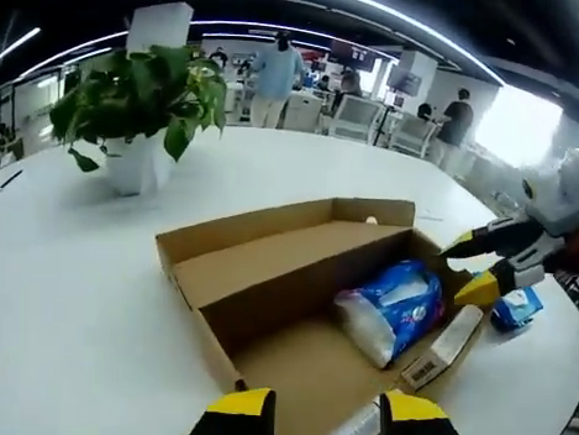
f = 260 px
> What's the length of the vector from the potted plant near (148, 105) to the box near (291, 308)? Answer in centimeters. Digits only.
37.4
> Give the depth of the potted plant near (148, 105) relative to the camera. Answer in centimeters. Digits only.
34.7
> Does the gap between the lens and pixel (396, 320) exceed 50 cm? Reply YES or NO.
NO
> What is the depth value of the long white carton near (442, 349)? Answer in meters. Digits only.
0.189
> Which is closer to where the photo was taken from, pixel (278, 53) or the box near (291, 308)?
box near (291, 308)
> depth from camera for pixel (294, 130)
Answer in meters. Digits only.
2.958
